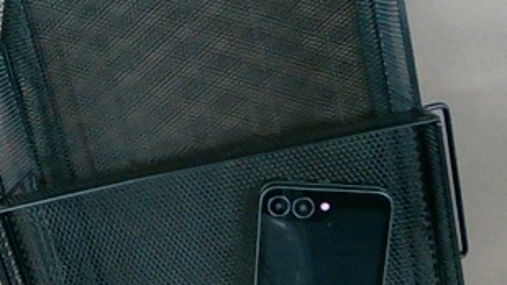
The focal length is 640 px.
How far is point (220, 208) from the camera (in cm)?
36.8
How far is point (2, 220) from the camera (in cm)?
35.9
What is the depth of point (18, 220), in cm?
37.0
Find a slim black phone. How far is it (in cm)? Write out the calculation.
Position in the image: (320, 231)
Edge pixels: (257, 250), (386, 258)
Size in pixels = sqrt((386 - 257)**2 + (258 - 250)**2) = 129 px
Actual size ~ 7.0 cm
Distance = focal length * actual size / size in pixels = 640 * 7.0 / 129 = 34.7 cm
